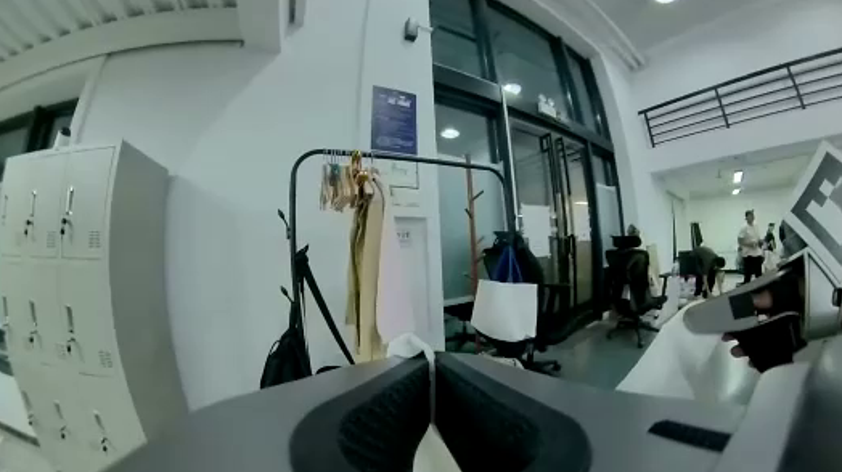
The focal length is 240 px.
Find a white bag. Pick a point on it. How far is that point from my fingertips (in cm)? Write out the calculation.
Where the fingertips would meet: pixel (446, 346), depth ≈ 11.0 cm
White bag: pixel (505, 305), depth ≈ 114.7 cm
Ahead = object depth - fingertip depth = 114.7 - 11.0 = 103.7 cm
Right of the fingertips ≈ 36.4 cm
Down from the fingertips ≈ 29.7 cm
Distance = √(ahead² + right² + down²) = √(103.7² + 36.4² + 29.7²) = 113.8 cm
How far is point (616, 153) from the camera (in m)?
3.469
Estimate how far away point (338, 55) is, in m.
1.338
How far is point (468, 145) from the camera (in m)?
2.281
